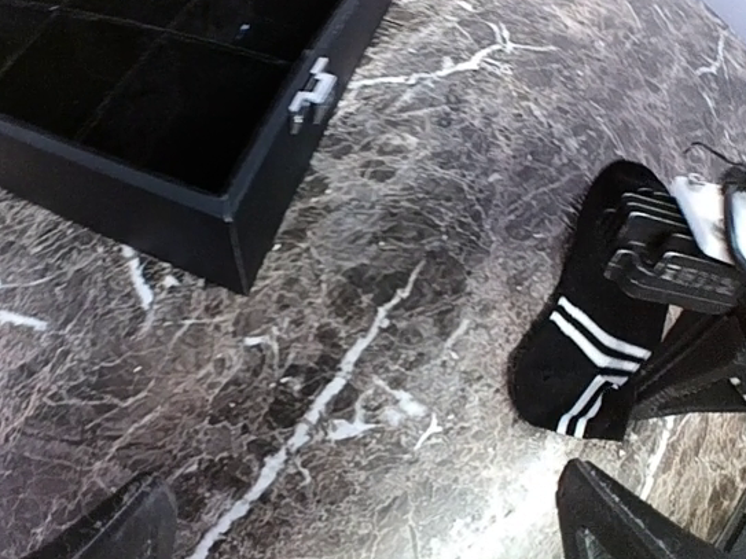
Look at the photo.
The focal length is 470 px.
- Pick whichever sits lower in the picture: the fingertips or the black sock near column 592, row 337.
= The fingertips.
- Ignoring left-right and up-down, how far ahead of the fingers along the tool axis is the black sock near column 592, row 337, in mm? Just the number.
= 121
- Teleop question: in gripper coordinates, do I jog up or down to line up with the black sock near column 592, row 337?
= down
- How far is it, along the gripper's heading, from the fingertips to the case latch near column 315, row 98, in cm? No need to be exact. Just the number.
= 11
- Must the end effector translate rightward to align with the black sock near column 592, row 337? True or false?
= True.
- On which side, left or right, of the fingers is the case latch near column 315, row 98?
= left
